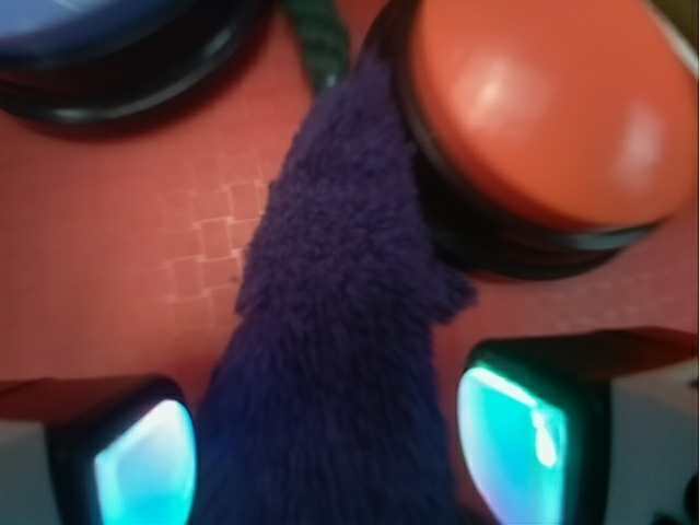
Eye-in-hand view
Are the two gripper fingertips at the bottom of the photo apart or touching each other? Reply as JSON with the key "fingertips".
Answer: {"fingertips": "apart"}
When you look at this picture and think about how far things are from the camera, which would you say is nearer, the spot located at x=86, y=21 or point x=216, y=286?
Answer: the spot located at x=86, y=21
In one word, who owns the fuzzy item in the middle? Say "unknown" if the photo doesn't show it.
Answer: Unknown
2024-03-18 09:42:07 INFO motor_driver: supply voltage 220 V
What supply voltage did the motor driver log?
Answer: 220 V
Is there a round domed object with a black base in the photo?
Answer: Yes, there is.
